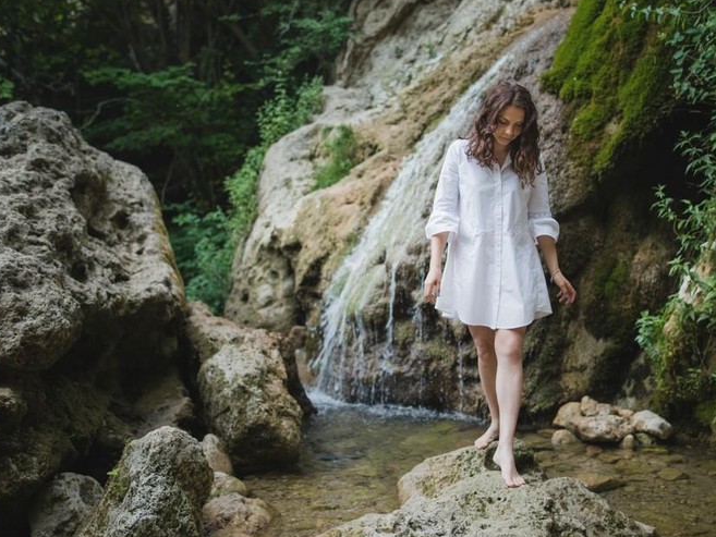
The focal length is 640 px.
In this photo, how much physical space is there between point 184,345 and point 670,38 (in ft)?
15.4

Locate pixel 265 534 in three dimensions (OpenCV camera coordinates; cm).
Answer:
(-48, 139, 341)

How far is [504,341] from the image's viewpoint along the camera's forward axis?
3326mm

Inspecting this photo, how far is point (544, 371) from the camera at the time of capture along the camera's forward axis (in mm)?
5322

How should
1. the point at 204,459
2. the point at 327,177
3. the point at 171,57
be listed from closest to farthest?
1. the point at 204,459
2. the point at 327,177
3. the point at 171,57

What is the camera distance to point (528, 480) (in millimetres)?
3240

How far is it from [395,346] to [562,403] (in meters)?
1.72

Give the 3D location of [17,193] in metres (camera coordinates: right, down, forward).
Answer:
(-2.25, -0.50, 4.44)

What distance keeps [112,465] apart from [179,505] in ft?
5.43

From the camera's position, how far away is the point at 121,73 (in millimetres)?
13485

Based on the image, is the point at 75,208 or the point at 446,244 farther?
the point at 75,208

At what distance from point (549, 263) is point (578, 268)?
6.45 feet

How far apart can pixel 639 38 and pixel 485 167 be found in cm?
291

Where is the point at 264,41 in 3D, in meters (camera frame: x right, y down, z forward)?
(-2.07, -5.06, 14.47)

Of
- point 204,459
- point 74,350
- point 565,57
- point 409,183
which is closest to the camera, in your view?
point 204,459

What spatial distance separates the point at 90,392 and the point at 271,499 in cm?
143

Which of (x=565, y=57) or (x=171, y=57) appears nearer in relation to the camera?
(x=565, y=57)

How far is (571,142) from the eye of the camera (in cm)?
547

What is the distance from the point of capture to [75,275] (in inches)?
175

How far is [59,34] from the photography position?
1369cm

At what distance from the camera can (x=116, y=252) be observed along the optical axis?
17.1 feet

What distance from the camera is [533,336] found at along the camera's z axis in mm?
5387

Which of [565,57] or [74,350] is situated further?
[565,57]
